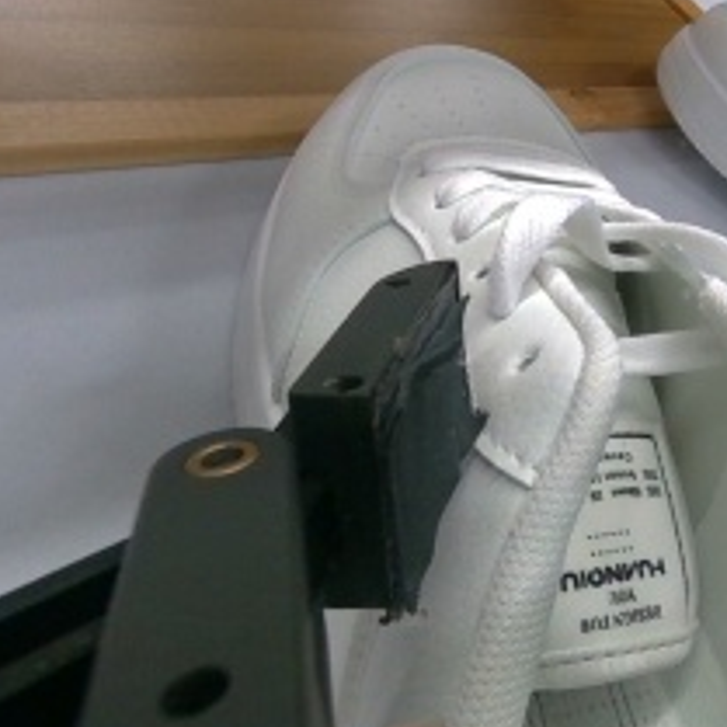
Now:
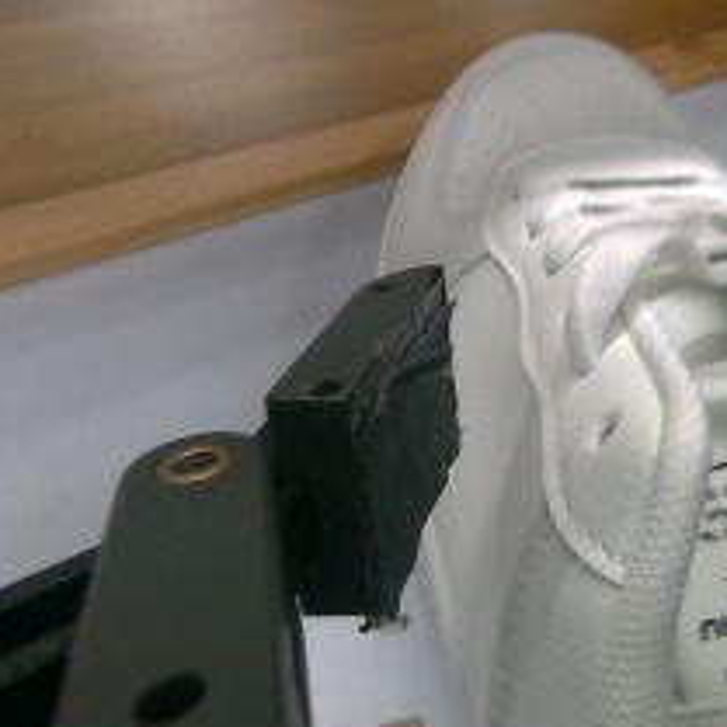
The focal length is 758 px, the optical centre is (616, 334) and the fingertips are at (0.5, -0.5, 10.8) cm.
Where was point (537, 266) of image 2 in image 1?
[445, 232]
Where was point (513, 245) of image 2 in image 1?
[419, 213]
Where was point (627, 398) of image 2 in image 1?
[548, 336]
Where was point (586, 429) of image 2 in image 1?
[505, 360]
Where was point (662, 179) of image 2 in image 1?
[562, 180]
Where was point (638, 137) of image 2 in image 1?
[539, 145]
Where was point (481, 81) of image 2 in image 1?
[392, 75]
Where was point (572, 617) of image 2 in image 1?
[476, 518]
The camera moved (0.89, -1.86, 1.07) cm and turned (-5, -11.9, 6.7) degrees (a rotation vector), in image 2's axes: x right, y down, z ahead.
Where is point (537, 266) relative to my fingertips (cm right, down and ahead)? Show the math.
Same point in image 1: (445, 232)
Lens distortion: small
Corrected for the turn = (445, 232) rotated by (5, 11.9, -6.7) degrees = (589, 179)
Parallax in y = 179 - 266 = -87 px
Pixels from centre = 179 - 334 = -155 px
Depth = (focal length * move down - pixels from centre * move ahead) / parallax = (758 * (-1.86) - (-155) * 1.07) / (-87) = (-1409.88 - (-165.85)) / (-87) = -1244.03 / (-87) = 14.3 cm
Right of the camera = (x - centre x) * depth / focal length = (537 - 616) * 14.3 / 758 = -1.5 cm
Down from the camera = (y - centre y) * depth / focal length = (266 - 334) * 14.3 / 758 = -1.3 cm
From the fingertips = (right, down, depth) - fingertips = (-1.5, -1.3, 14.3) - (0.5, -0.5, 10.8) = (-2.0, -0.8, 3.5) cm
Between the fingers? no
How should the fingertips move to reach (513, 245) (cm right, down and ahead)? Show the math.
Same point in image 1: (419, 213)
Lens distortion: small
Corrected for the turn = (419, 213) rotated by (5, 11.9, -6.7) degrees = (562, 164)
Parallax in y = 164 - 245 = -81 px
Pixels from centre = 164 - 334 = -170 px
Depth = (focal length * move down - pixels from centre * move ahead) / parallax = (758 * (-1.86) - (-170) * 1.07) / (-81) = (-1409.88 - (-181.9)) / (-81) = -1227.98 / (-81) = 15.2 cm
Right of the camera = (x - centre x) * depth / focal length = (513 - 616) * 15.2 / 758 = -2.1 cm
Down from the camera = (y - centre y) * depth / focal length = (245 - 334) * 15.2 / 758 = -1.8 cm
From the fingertips = (right, down, depth) - fingertips = (-2.1, -1.8, 15.2) - (0.5, -0.5, 10.8) = (-2.6, -1.3, 4.4) cm
Between the fingers? no
